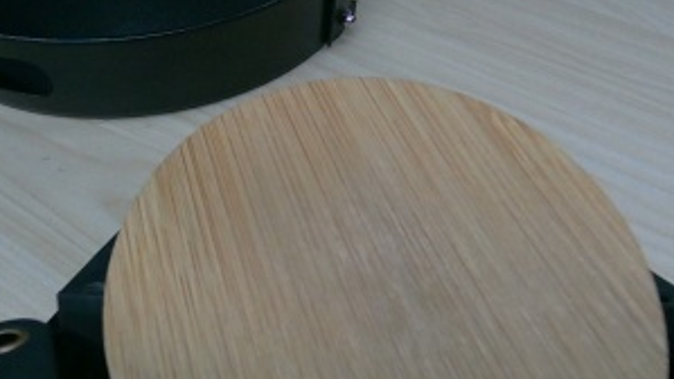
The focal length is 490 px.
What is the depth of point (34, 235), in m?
0.181
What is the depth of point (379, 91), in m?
0.087
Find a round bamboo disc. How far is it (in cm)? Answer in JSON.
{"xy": [384, 283], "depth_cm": 6.8}
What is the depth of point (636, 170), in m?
0.209
